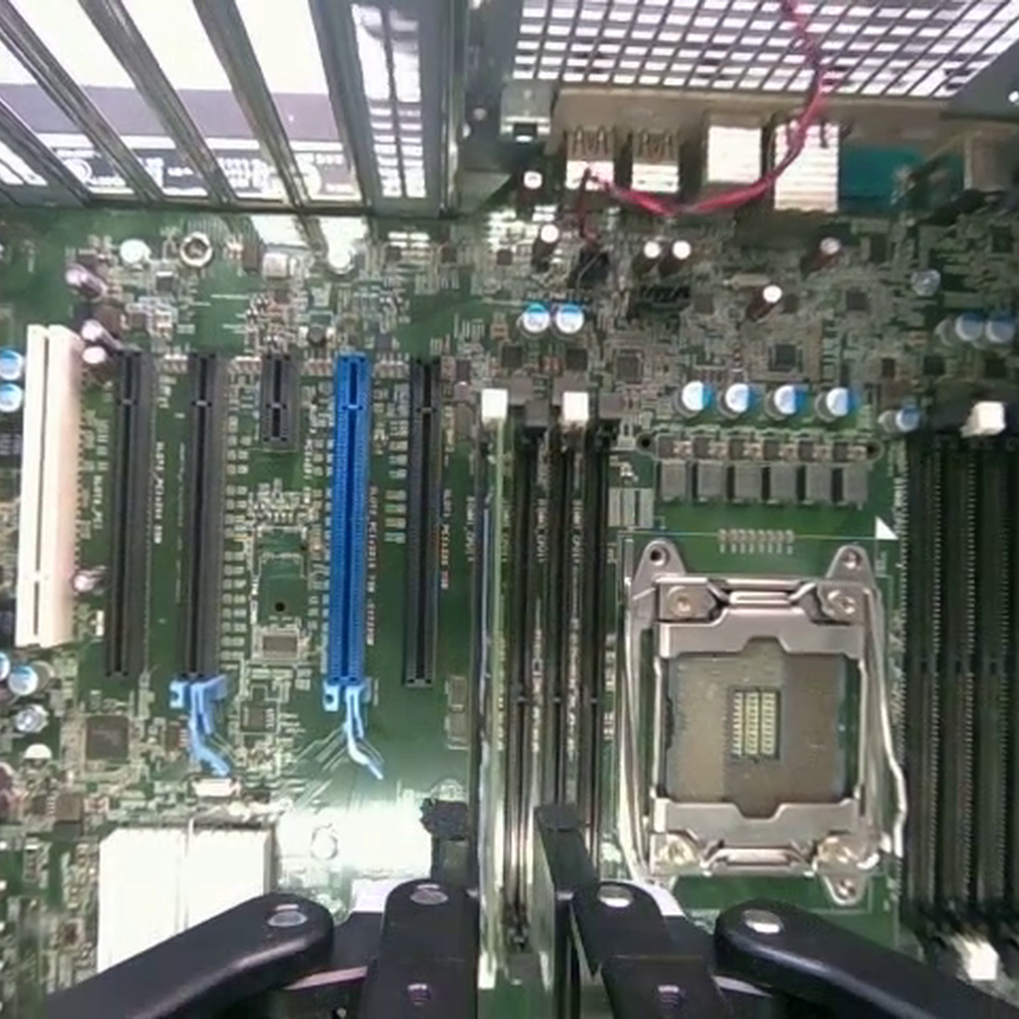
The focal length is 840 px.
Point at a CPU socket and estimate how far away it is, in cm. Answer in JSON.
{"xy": [754, 741], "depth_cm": 23.9}
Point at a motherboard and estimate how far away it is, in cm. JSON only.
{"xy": [637, 521], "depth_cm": 24.2}
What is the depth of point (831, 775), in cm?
24.0
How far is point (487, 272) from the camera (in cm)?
24.4
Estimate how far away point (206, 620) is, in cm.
23.1
